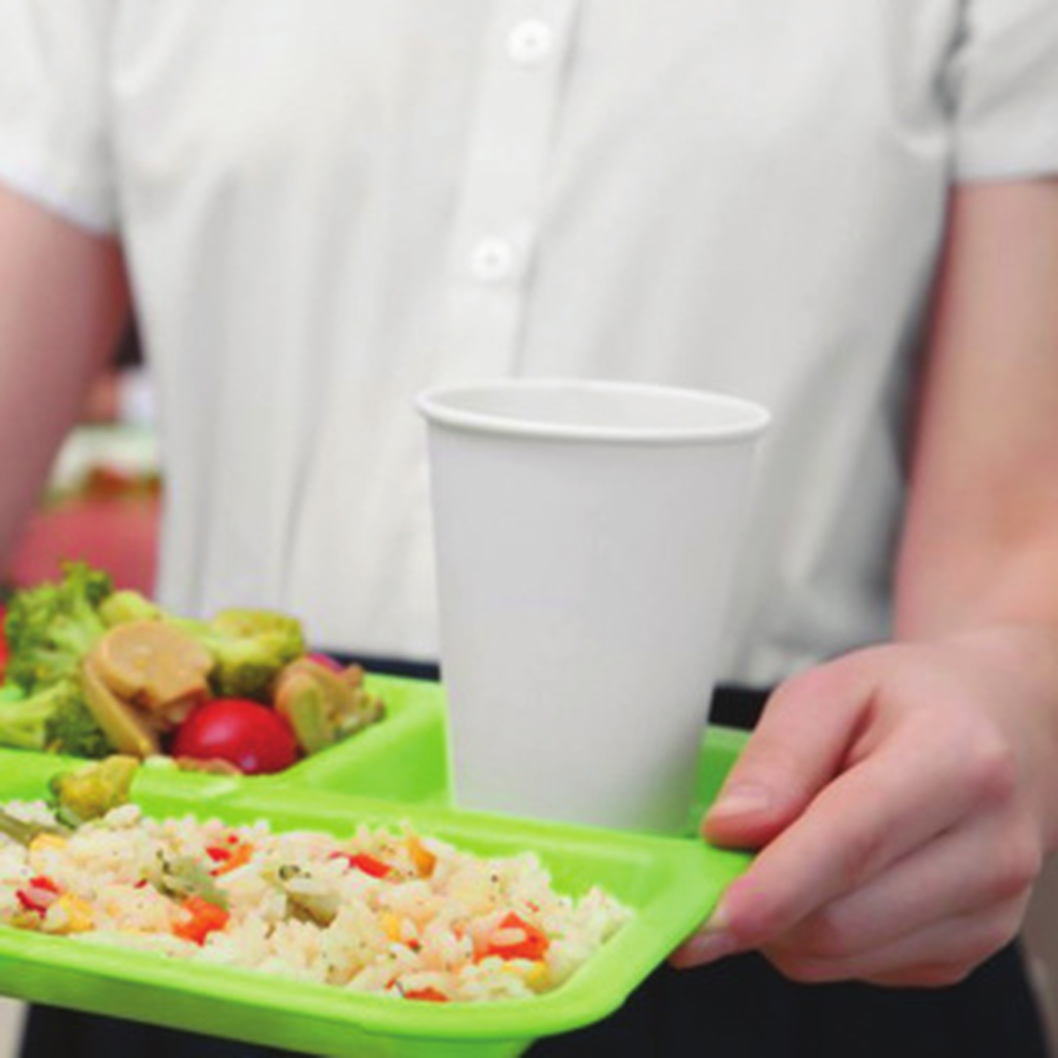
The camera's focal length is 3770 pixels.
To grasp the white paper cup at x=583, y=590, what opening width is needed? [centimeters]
About 6.3 cm
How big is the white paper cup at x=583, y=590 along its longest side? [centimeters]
About 9.5 cm
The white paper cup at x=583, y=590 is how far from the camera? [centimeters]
About 81.6 cm
